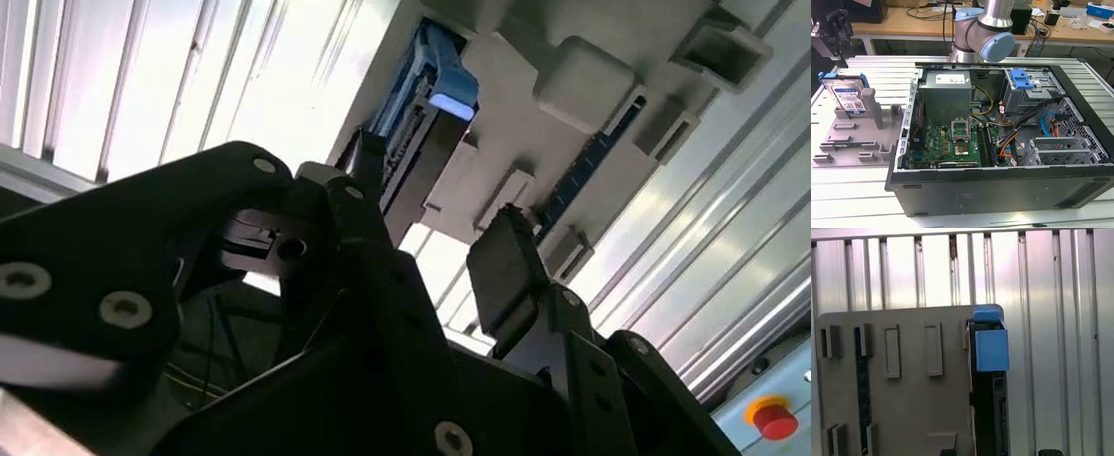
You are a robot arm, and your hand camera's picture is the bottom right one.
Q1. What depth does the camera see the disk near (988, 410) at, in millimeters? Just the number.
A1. 202

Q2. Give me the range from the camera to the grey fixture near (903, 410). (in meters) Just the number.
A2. 0.353

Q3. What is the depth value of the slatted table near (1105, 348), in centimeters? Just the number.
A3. 35.5

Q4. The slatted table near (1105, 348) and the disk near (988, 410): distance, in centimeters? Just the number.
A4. 21.8

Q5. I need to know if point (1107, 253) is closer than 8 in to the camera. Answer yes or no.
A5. No

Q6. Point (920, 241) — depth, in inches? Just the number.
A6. 14.3

